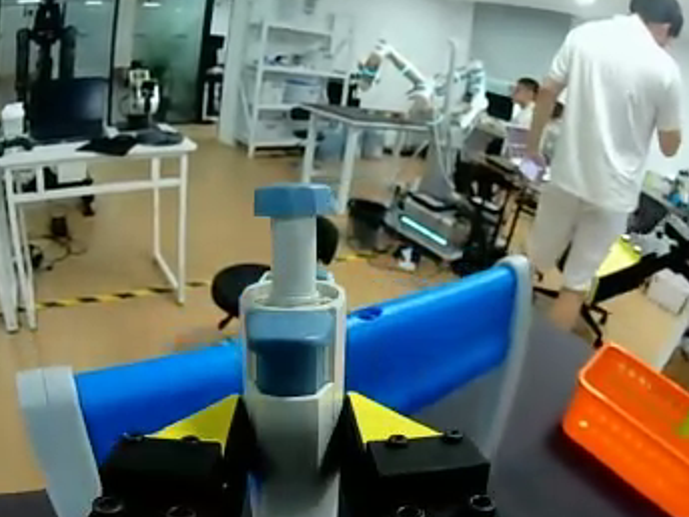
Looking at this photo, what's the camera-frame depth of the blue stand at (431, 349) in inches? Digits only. 9
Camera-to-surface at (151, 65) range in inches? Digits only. 186
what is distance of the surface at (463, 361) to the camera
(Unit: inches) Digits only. 10
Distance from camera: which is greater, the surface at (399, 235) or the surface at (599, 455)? surface at (399, 235)
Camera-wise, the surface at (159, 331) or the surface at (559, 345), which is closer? surface at (559, 345)
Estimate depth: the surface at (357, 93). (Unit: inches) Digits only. 192
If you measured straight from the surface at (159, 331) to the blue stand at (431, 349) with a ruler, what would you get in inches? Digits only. 66
